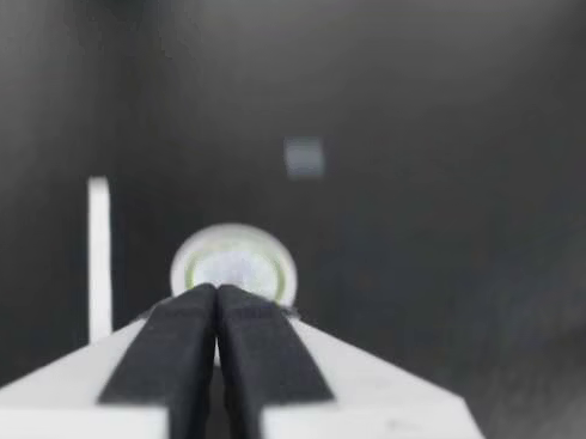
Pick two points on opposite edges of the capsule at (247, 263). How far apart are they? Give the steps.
Physical span ≈ 5.5 cm
Edges: (175, 256), (295, 269)
Apparent span = √((295 - 175)² + (269 - 256)²) = 121 px
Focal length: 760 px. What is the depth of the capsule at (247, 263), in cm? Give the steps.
Depth = focal length × physical span / apparent span = 760 × 5.5 / 121 = 34.5 cm
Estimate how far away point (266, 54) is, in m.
0.435
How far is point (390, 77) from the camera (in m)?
0.426
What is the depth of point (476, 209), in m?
0.373
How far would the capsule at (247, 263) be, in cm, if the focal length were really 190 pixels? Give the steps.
Depth = focal length × physical span / apparent span = 190 × 5.5 / 121 = 8.6 cm
